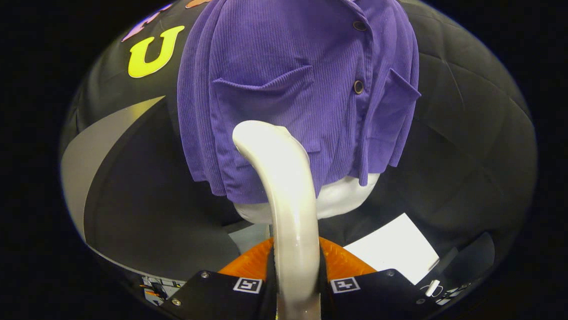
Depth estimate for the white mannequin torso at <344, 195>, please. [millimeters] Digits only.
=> 306
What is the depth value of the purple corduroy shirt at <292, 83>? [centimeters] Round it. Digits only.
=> 17
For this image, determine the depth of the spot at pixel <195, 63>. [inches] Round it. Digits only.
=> 6
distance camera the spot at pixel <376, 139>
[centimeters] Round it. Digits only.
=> 25
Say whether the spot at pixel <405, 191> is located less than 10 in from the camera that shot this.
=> no
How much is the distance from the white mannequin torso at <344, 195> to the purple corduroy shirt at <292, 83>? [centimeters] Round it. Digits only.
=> 25
